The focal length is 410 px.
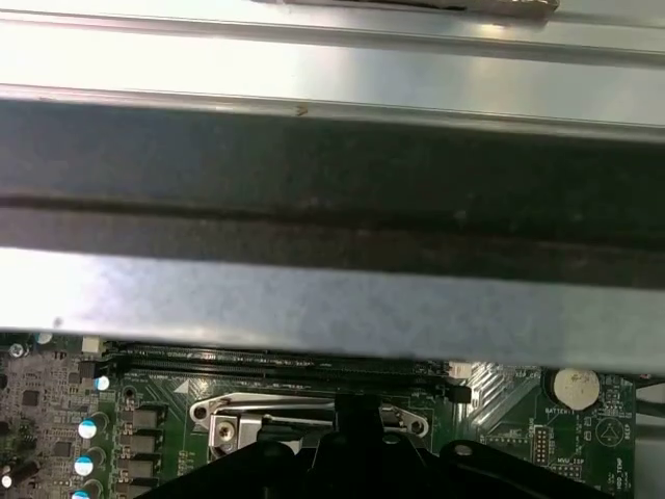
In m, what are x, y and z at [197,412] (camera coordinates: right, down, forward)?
(-0.057, 0.068, 0.177)

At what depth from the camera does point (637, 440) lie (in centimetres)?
19.2

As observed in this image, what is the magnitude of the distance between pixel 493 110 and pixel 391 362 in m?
0.138

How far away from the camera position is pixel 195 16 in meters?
0.211

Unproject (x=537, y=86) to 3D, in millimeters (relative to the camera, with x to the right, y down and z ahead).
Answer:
(108, -87, 213)

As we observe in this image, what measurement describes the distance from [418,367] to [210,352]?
89 mm

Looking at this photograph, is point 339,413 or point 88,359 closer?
point 339,413

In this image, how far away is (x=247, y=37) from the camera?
0.213m

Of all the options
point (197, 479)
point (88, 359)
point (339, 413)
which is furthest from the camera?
point (88, 359)

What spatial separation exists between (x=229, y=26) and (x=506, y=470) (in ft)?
0.742

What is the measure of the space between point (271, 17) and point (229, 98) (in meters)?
0.049

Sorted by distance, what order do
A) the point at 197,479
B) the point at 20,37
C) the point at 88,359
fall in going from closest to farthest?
1. the point at 197,479
2. the point at 88,359
3. the point at 20,37

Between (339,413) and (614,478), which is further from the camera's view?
(614,478)

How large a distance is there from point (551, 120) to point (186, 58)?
192 mm

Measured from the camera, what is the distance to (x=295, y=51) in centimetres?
21.4

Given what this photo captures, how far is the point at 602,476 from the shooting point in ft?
0.582

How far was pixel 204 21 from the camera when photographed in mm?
212

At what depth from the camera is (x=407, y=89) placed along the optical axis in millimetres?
213

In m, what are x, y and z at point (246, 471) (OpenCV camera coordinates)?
(-0.020, 0.051, 0.097)

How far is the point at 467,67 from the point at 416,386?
0.163 meters

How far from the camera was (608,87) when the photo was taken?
0.698ft

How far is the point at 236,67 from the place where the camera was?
212 mm
